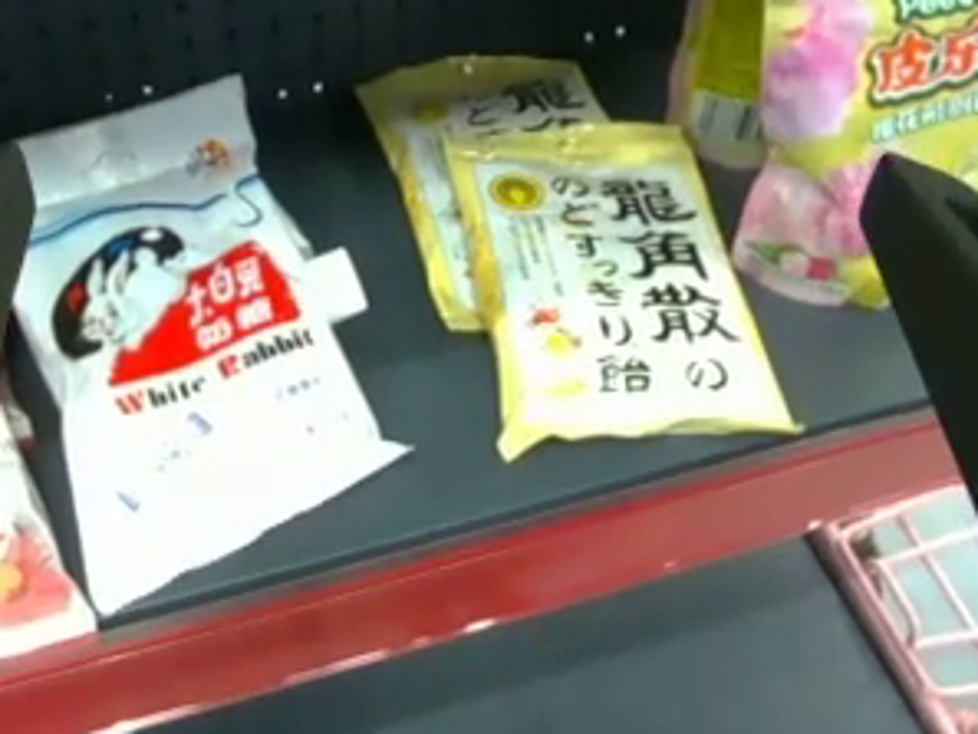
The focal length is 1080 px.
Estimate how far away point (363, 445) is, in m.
0.465
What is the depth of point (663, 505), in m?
0.471
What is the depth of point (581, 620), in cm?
84.1
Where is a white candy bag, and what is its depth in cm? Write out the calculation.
Location: (218, 419)
Endpoints: (49, 385), (301, 270)
Apparent size = √((301 − 49)² + (385 − 270)²) = 277 px
True size ≈ 12.0 cm
Depth = focal length × true size / apparent size = 1080 × 12.0 / 277 = 46.8 cm
